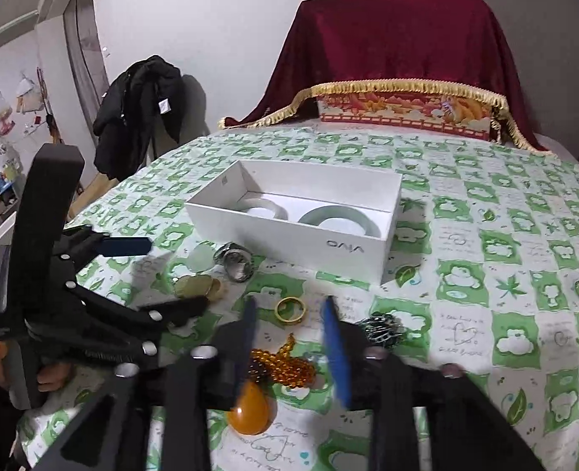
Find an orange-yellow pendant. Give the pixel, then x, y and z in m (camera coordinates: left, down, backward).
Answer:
(249, 411), at (0.021, 0.092, -0.112)

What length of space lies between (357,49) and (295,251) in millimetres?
471

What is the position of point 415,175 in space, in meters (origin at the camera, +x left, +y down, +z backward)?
(-0.154, -0.074, -0.284)

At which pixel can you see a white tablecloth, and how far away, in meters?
(501, 260), 0.166 meters

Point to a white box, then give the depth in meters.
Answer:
(291, 234), 0.189 meters

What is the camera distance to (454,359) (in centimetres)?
12.1

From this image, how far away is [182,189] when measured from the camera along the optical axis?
36.7cm

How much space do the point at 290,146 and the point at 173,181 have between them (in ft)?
0.69

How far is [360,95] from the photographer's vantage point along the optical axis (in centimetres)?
48.8

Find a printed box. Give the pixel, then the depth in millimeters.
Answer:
[405, 112], 463 millimeters

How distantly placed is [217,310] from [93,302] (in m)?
0.09

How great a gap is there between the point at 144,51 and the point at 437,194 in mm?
1471

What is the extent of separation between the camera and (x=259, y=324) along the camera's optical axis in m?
0.17

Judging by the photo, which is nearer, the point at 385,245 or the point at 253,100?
the point at 385,245

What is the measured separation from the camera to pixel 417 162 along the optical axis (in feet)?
1.05

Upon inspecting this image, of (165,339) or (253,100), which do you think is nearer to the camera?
(165,339)

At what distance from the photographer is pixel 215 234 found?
242 millimetres

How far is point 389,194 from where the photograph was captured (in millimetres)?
229

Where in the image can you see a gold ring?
(290, 310)

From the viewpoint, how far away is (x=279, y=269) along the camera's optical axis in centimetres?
21.0

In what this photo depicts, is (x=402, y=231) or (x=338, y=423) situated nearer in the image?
(x=338, y=423)

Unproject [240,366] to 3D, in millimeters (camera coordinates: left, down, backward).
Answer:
(16, 41, -73)
